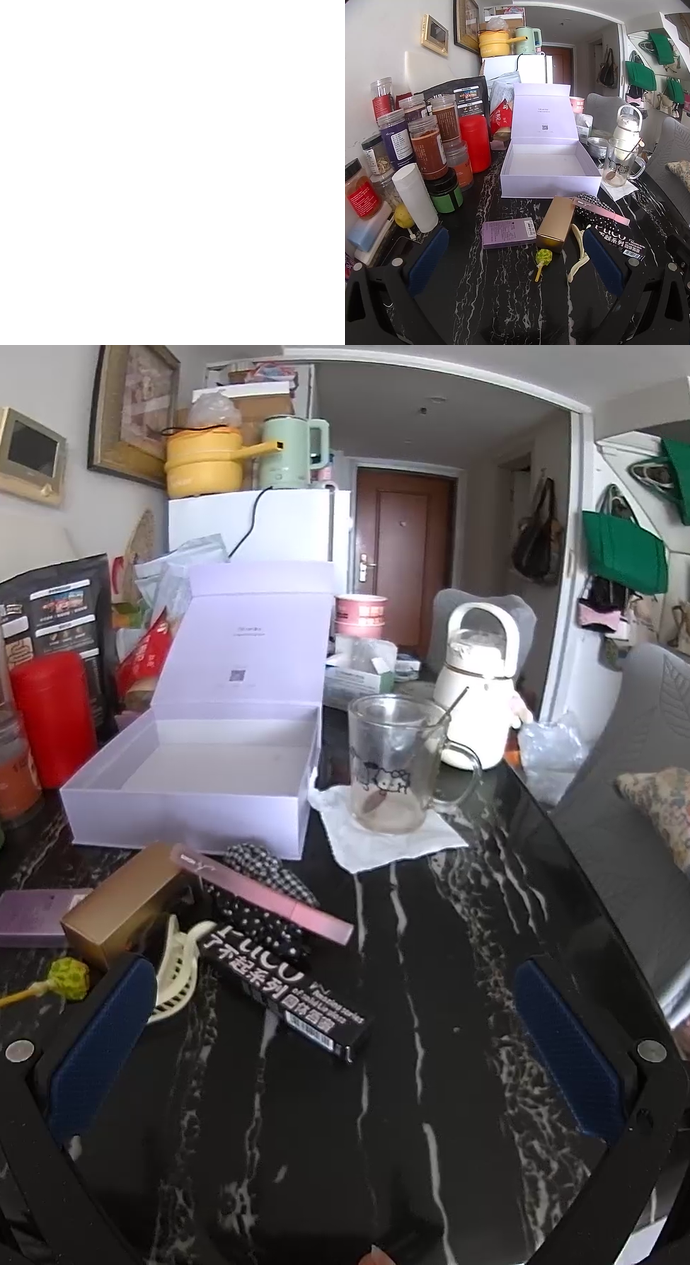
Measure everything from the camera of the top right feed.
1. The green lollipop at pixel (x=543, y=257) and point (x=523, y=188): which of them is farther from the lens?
Point (x=523, y=188)
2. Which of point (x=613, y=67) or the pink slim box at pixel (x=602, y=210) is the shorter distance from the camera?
The pink slim box at pixel (x=602, y=210)
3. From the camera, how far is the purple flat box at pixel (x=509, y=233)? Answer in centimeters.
25.7 cm
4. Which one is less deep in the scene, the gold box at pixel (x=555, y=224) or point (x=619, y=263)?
Point (x=619, y=263)
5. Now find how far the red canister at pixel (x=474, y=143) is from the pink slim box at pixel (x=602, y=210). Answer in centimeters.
33.5 cm
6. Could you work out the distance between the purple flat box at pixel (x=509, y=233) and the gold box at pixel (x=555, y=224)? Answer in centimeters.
7.7 cm
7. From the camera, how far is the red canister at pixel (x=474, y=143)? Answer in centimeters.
40.9 cm
